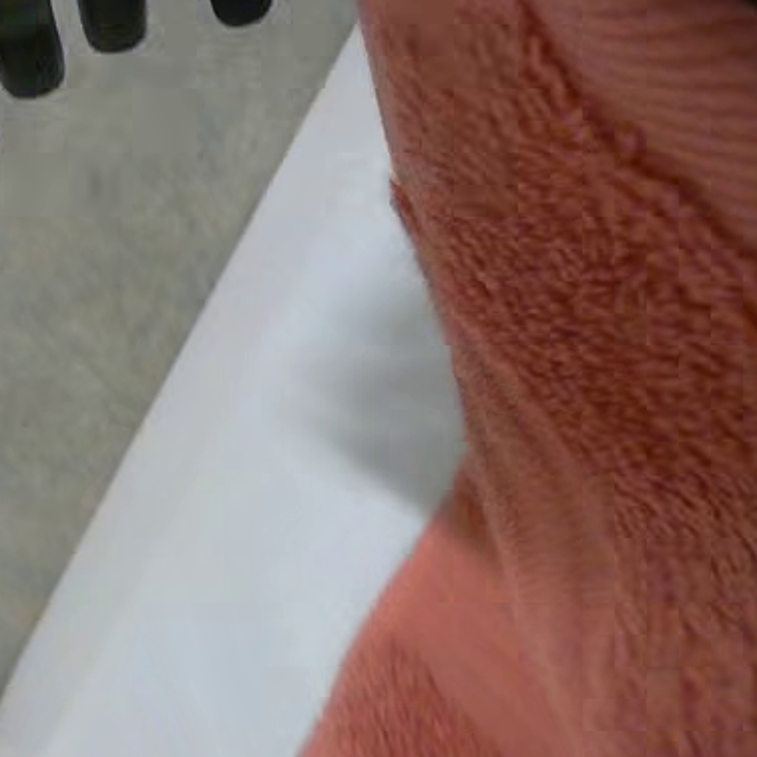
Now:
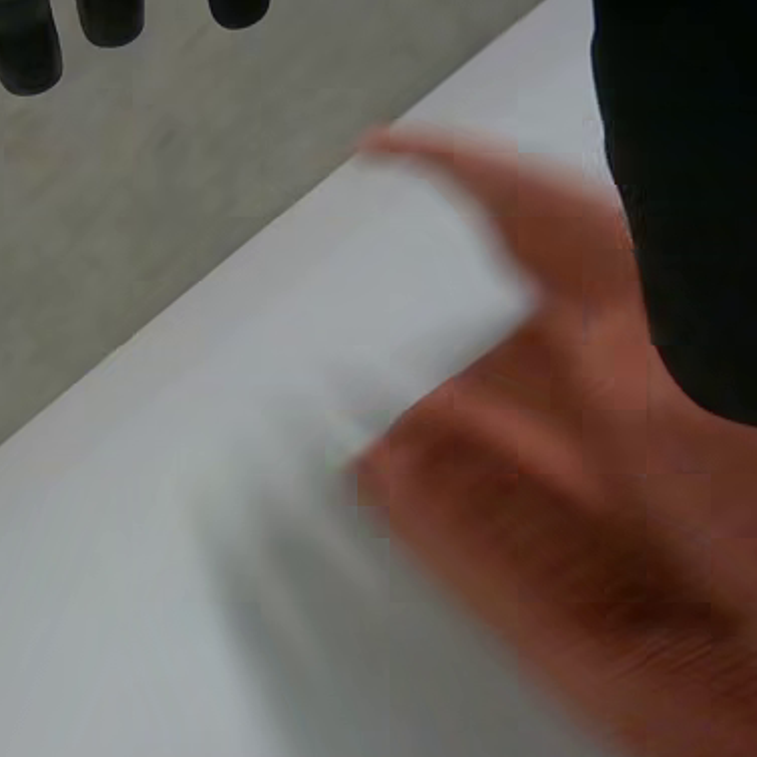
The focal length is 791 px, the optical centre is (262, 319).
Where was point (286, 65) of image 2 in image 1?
[196, 51]
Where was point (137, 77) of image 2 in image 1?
[38, 130]
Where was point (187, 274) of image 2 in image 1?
[182, 322]
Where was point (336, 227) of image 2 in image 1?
[323, 201]
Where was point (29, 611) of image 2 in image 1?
out of view
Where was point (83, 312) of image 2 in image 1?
[85, 410]
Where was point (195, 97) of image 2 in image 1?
[111, 126]
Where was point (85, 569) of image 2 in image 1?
[182, 752]
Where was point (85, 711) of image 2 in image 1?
out of view
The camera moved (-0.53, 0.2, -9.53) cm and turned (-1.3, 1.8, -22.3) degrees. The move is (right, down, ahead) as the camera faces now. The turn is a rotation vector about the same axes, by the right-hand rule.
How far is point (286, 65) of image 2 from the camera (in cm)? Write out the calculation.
Match in image 1: (196, 51)
Lens distortion: small
Without the rotation = (196, 51) rotated by (1.3, -1.8, 22.3) degrees = (282, 21)
Disparity in y = 21 - 65 = -44 px
Pixels from centre = 21 - 319 = -298 px
Depth = (focal length × move down - pixels from centre × move ahead) / disparity = (791 × 0.2 - (-298) × (-9.53)) / (-44) = (158.2 - 2839.94) / (-44) = -2681.74 / (-44) = 60.9 cm
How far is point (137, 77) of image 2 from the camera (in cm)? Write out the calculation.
Match in image 1: (38, 130)
Lens distortion: small
Without the rotation = (38, 130) rotated by (1.3, -1.8, 22.3) degrees = (104, 33)
Disparity in y = 33 - 77 = -44 px
Pixels from centre = 33 - 319 = -286 px
Depth = (focal length × move down - pixels from centre × move ahead) / disparity = (791 × 0.2 - (-286) × (-9.53)) / (-44) = (158.2 - 2725.58) / (-44) = -2567.38 / (-44) = 58.3 cm
